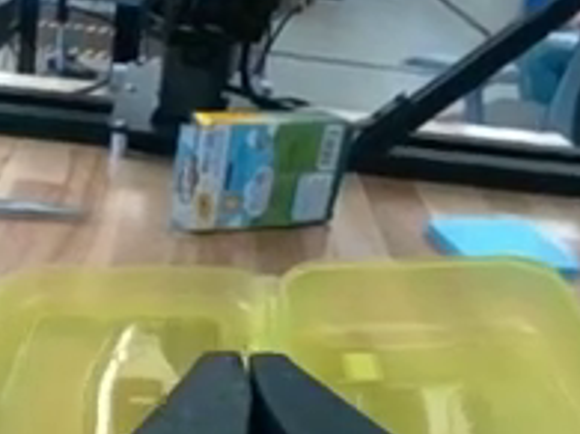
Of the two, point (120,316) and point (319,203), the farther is point (319,203).
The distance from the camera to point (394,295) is 509 mm.
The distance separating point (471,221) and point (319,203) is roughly 116 mm.
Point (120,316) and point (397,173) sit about 344 mm from each other.
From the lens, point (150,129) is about 734 mm away.
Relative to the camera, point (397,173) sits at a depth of 783 mm.
